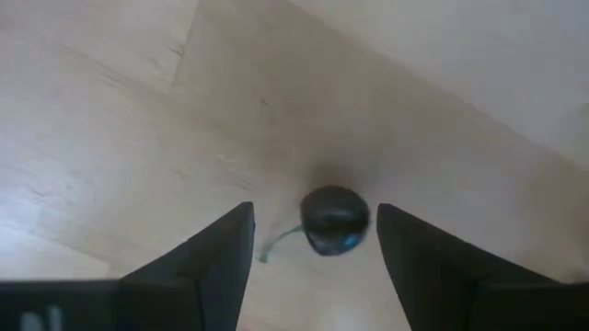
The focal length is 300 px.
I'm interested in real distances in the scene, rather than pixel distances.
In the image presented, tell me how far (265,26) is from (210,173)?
0.06 meters

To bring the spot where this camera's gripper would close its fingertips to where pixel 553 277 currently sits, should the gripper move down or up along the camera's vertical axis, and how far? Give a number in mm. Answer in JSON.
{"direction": "down", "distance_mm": 31}

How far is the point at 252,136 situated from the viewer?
0.11m

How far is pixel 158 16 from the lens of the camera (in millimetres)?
94

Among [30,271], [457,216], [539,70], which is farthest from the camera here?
[30,271]

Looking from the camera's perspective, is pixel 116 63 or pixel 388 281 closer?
pixel 116 63

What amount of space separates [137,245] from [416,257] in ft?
0.40

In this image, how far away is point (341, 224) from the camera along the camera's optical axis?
0.11 metres

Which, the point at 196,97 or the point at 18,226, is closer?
the point at 196,97

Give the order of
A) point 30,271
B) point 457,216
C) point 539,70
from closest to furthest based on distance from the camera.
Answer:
point 539,70, point 457,216, point 30,271

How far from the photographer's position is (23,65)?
104mm

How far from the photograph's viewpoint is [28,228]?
0.14 meters

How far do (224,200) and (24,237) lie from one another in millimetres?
102

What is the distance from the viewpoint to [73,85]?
0.11 meters

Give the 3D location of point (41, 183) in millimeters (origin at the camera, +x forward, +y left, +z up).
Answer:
(126, 108, -8)

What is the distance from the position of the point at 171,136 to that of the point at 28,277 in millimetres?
121

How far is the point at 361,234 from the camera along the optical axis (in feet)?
0.36

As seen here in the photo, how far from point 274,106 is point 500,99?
7.6 centimetres

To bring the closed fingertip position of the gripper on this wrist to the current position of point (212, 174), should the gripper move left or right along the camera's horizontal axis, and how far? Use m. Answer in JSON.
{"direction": "left", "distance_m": 0.043}

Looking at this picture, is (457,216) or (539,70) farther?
(457,216)

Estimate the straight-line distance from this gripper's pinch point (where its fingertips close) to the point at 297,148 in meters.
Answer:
0.03

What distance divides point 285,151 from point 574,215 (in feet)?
0.38

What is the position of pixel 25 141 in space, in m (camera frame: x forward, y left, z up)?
(0.118, 0.107, 0.009)

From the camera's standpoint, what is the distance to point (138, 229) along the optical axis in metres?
0.13

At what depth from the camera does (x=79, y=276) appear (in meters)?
0.15

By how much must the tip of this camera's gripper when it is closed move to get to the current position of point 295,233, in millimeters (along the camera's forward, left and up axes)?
(20, 10, -12)

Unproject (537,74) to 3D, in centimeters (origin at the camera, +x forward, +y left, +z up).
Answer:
(9.5, -7.7, 2.9)
